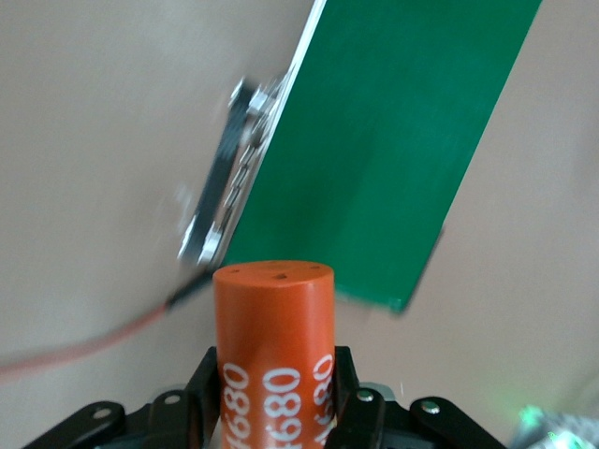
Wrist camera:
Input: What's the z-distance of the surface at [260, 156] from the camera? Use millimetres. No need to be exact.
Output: ~231 millimeters
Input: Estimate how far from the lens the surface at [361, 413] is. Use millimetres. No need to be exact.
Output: ~104 millimeters
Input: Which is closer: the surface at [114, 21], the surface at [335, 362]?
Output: The surface at [335, 362]
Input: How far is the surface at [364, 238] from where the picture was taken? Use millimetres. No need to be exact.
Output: ~264 millimeters
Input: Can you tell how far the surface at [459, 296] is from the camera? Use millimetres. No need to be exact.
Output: ~396 millimeters
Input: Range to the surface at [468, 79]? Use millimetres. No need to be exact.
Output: ~258 millimeters
